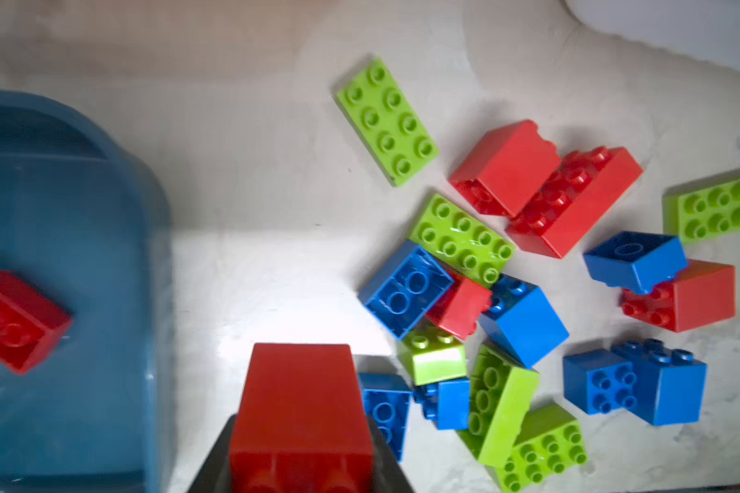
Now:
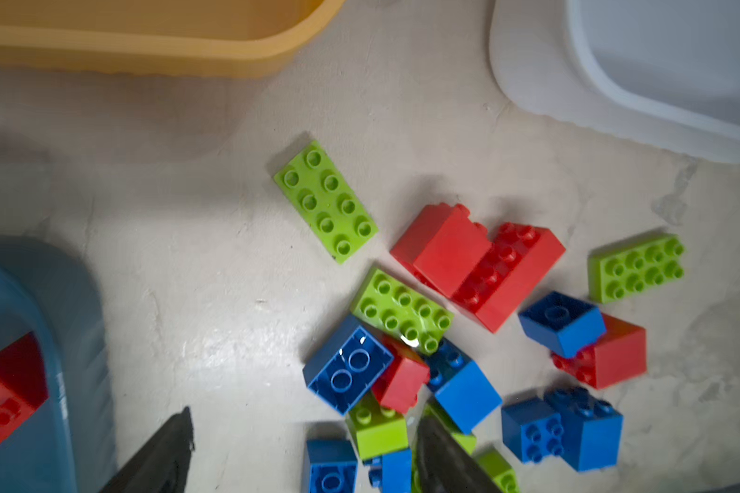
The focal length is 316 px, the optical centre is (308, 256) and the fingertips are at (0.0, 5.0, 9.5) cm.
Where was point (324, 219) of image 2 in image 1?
[385, 136]
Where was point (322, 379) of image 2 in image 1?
[378, 300]
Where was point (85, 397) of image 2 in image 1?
[157, 292]
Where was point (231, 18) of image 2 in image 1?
out of view
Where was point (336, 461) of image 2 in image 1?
[389, 390]
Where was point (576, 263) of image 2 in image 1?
[649, 201]
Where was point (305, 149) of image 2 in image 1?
[368, 67]
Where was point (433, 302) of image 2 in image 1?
[494, 232]
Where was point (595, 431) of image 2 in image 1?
[673, 380]
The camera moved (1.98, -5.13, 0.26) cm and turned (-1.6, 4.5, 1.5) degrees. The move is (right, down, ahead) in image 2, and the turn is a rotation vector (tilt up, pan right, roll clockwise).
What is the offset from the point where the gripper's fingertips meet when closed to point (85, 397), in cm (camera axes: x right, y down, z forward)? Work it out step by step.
In image 1: (157, 292)
Lens distortion: small
Without the rotation = (157, 292) rotated by (1.6, -4.5, -1.5) degrees = (127, 289)
Parallax in y = 289 - 397 = -108 px
Pixels from centre = 289 - 256 = 33 px
Depth = (focal length × move down - pixels from centre × move ahead) / parallax = (316 × (-5.13) - 33 × 0.26) / (-108) = (-1621.08 - 8.58) / (-108) = -1629.66 / (-108) = 15.1 cm
Right of the camera ≈ -10.6 cm
Down from the camera ≈ 6.3 cm
From the fingertips = (right, down, depth) - fingertips = (-10.6, 6.3, 15.1) - (0.0, 5.0, 9.5) = (-10.6, 1.3, 5.6) cm
Between the fingers? no
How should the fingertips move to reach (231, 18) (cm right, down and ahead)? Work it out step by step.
In image 1: out of view, so can't triangulate
Depth ≈ 16.8 cm
Right of the camera ≈ -4.1 cm
Down from the camera ≈ -11.9 cm
From the fingertips = (right, down, depth) - fingertips = (-4.1, -11.9, 16.8) - (0.0, 5.0, 9.5) = (-4.1, -16.9, 7.3) cm
Between the fingers? no
